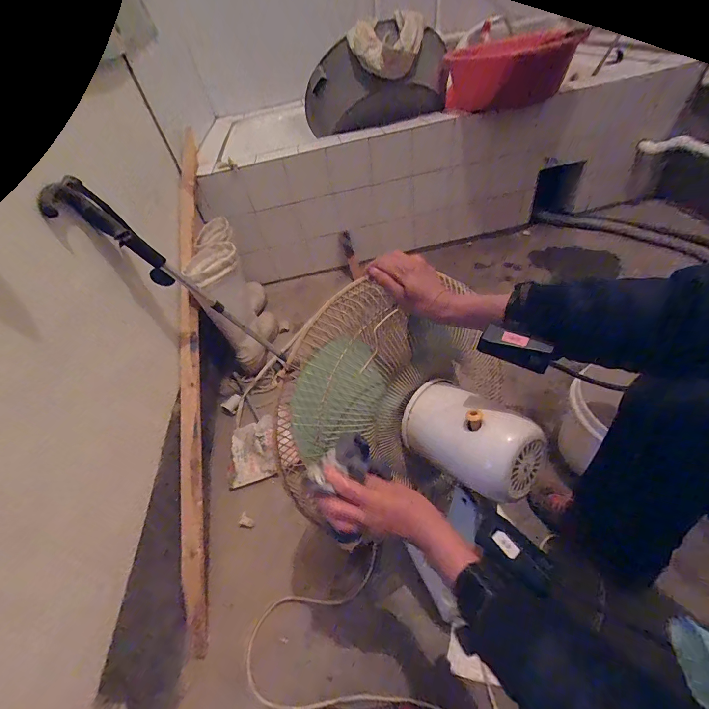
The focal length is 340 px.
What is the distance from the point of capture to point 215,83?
5.193 feet

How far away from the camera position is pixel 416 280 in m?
0.406

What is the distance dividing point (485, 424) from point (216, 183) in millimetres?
1212

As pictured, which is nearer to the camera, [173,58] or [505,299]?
[505,299]

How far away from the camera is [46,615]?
0.431 meters

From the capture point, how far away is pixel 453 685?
570 millimetres

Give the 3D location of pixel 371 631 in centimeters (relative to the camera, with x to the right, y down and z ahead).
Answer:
(3.2, 51.7, 63.4)

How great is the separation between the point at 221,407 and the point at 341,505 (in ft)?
2.297

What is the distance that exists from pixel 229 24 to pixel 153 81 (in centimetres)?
46.5

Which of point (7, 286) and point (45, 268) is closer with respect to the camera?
point (7, 286)

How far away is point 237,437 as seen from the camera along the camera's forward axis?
0.917m

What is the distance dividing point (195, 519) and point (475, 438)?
63.4 centimetres

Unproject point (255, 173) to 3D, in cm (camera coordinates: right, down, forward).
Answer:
(-33.4, -61.2, 114.5)

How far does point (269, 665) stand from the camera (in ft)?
2.002

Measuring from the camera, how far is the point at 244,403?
1.013m

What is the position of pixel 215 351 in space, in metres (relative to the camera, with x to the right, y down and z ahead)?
(-0.436, -0.010, 1.064)

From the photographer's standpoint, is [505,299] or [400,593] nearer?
[505,299]

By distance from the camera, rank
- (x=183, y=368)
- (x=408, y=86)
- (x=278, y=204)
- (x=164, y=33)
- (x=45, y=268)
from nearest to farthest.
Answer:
(x=45, y=268) → (x=183, y=368) → (x=408, y=86) → (x=278, y=204) → (x=164, y=33)

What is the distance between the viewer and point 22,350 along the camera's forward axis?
47.1cm

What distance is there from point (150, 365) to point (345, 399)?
52.1cm

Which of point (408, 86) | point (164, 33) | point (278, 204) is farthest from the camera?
point (164, 33)

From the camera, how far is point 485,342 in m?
0.356

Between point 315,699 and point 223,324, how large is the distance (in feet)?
2.740
